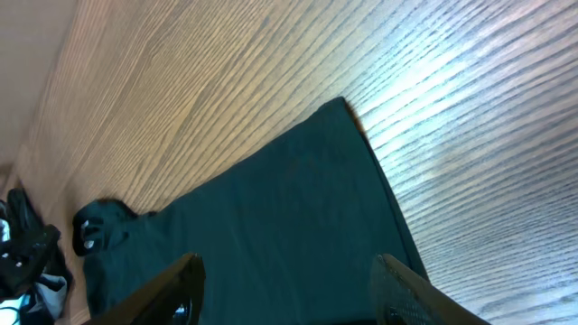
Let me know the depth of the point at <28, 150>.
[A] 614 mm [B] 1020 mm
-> A
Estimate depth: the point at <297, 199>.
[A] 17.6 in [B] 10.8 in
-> B
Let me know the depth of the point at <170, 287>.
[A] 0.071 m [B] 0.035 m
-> A
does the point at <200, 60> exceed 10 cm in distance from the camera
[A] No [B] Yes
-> B
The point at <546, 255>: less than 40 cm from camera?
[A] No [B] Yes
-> B
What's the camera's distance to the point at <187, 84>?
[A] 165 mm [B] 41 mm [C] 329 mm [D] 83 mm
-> C
